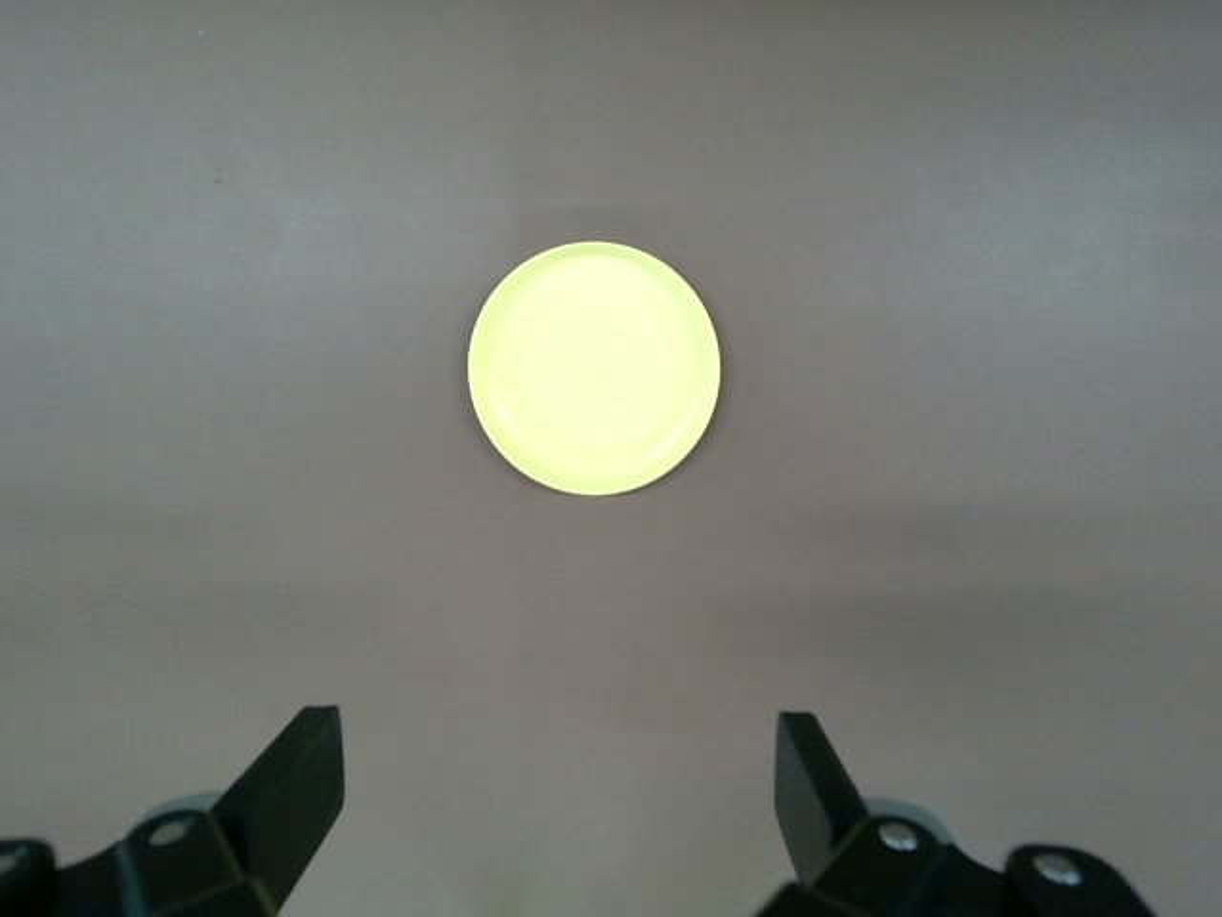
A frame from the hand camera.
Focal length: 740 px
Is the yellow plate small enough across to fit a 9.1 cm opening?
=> no
